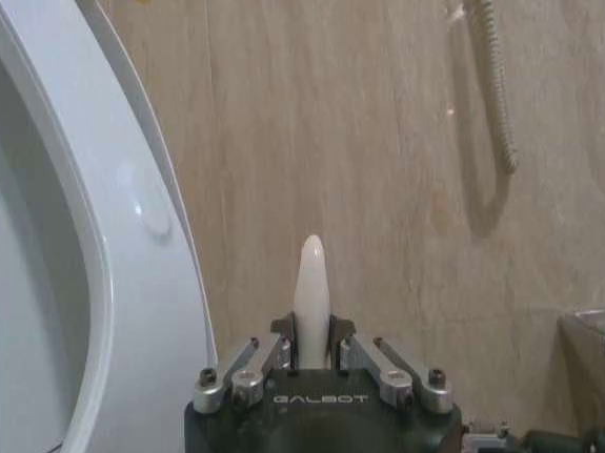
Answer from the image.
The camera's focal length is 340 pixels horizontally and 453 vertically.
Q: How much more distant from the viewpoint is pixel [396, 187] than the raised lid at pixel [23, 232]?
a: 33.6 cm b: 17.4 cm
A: a
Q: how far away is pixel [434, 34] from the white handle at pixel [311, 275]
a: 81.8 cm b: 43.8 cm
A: b
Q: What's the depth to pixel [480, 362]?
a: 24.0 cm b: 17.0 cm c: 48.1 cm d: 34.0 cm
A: c
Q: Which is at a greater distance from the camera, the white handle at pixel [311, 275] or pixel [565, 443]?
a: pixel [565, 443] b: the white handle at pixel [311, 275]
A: a
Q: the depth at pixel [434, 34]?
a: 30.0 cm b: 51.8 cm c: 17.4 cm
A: b
